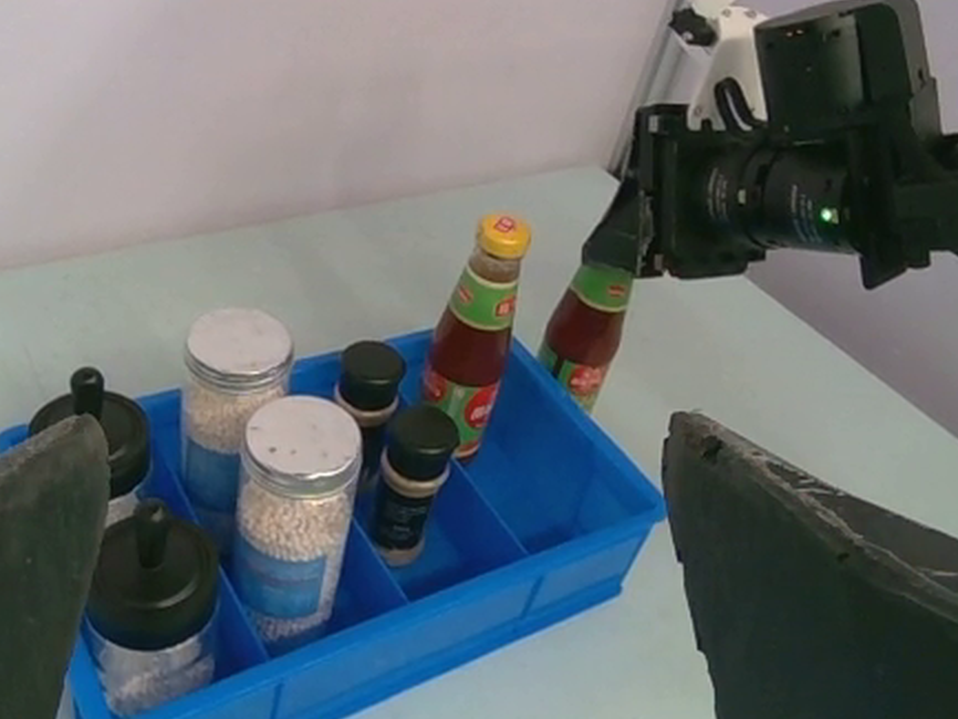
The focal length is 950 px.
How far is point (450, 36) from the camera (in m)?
0.88
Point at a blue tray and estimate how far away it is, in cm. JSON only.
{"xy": [549, 509], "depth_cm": 64.4}
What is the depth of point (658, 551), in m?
0.64
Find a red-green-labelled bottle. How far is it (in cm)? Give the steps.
Location: (470, 344)
Opposite edges: (439, 324), (509, 344)
Apparent span = √((509 − 439)² + (344 − 324)²) = 73 px
Real span ≈ 4.6 cm
Distance = focal length × real span / apparent span = 950 × 4.6 / 73 = 59.9 cm
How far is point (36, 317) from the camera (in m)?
0.72
